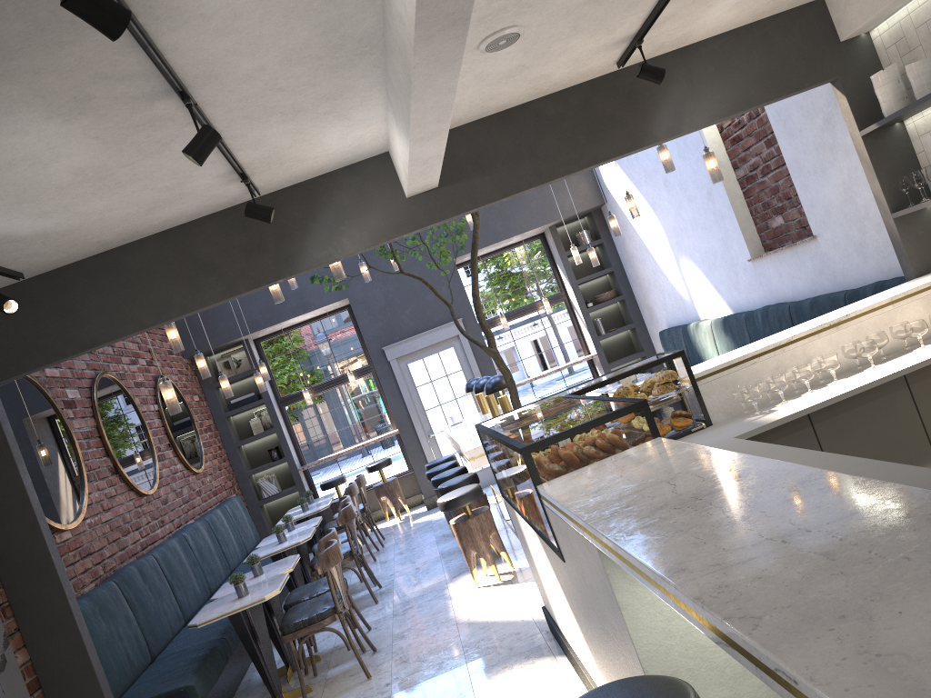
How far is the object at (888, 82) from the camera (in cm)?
482.0
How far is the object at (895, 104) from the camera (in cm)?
482.5
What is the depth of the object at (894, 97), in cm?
482.4
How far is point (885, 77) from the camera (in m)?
4.785
